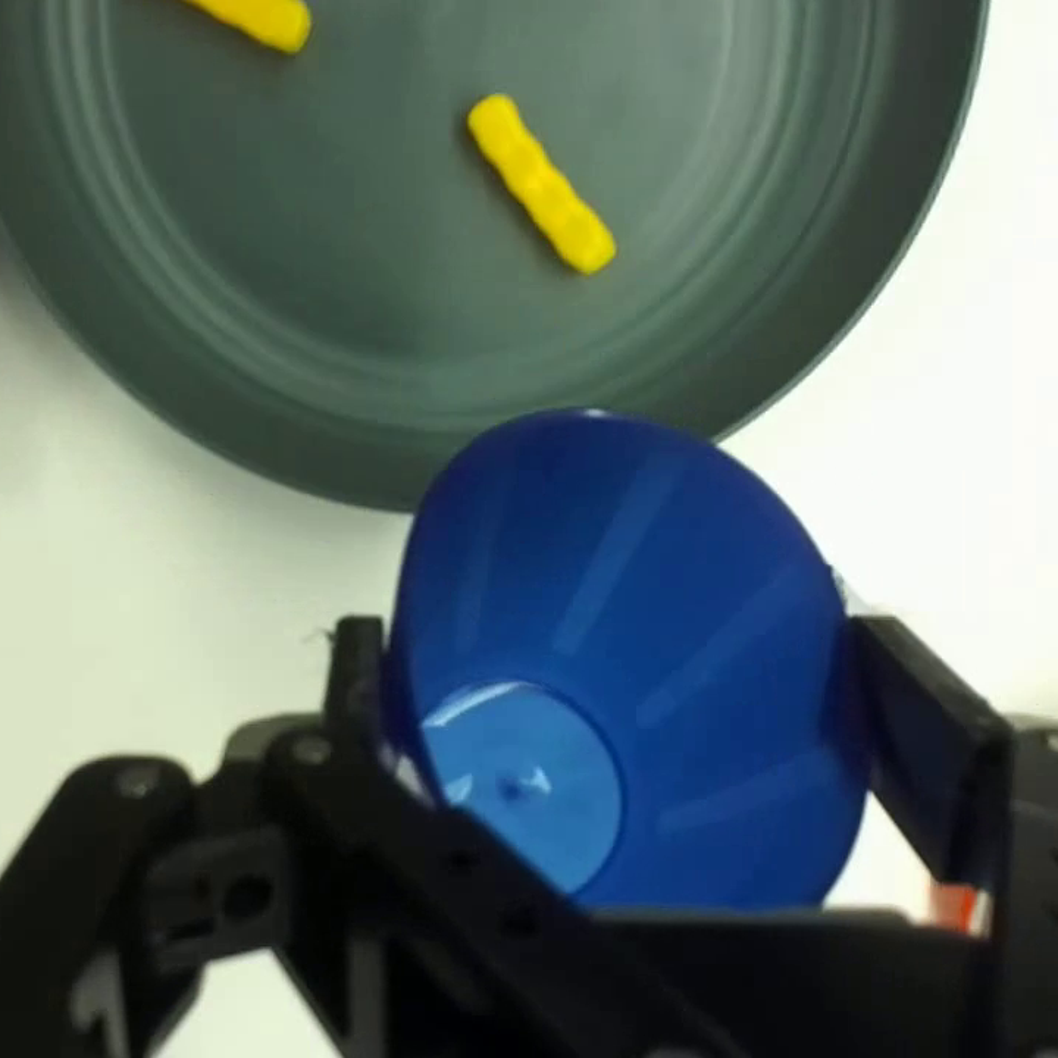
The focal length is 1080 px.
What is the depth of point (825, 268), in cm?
28.1
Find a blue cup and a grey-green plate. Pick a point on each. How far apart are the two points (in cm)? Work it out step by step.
Blue cup: pixel (619, 707), depth ≈ 19.5 cm
Grey-green plate: pixel (287, 254), depth ≈ 29.4 cm
Offset in the image plane ≈ 12.9 cm
Depth offset = 29.4 − 19.5 = 9.9 cm
Total distance = √(offset in the image plane² + depth offset²) = √(12.9² + 9.9²) = 16.3 cm
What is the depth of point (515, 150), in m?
0.282
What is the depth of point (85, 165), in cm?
28.1
